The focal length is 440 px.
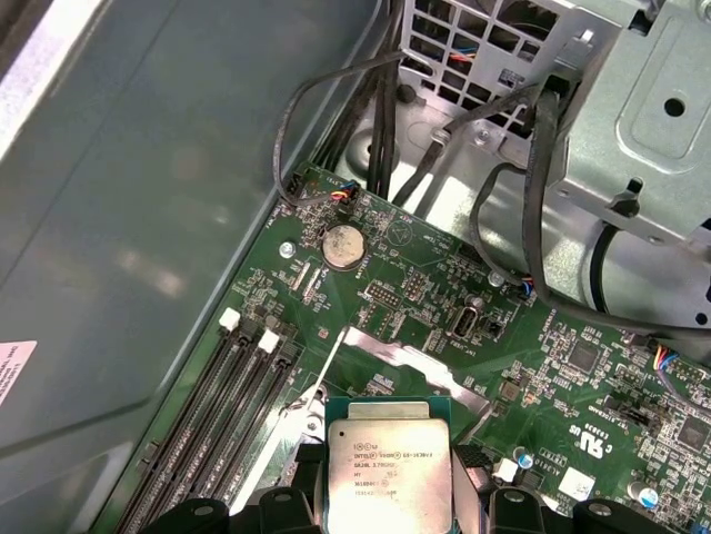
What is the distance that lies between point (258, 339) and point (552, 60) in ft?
0.542

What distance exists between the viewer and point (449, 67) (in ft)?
0.651

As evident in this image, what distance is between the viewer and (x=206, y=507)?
10.3cm

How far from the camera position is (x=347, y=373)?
0.206m

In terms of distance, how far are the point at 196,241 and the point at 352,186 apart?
7.3cm

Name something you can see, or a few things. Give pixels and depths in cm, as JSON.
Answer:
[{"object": "cpu cover", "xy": [402, 356], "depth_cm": 20.4}]

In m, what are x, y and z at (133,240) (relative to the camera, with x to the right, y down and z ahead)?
(-0.064, -0.009, 0.127)

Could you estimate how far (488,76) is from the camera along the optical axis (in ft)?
0.626

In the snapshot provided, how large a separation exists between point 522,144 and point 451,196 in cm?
4.4

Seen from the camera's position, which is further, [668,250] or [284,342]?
[668,250]

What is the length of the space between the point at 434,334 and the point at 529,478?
0.074 m

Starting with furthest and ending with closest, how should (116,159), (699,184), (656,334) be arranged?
(656,334), (699,184), (116,159)

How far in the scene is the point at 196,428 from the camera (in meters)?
0.205

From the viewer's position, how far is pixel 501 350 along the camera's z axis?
0.204 metres

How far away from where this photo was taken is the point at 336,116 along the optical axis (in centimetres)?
23.4

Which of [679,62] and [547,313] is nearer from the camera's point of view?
[679,62]

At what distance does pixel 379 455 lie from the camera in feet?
0.491

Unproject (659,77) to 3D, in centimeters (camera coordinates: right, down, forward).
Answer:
(9.2, -5.9, 13.1)
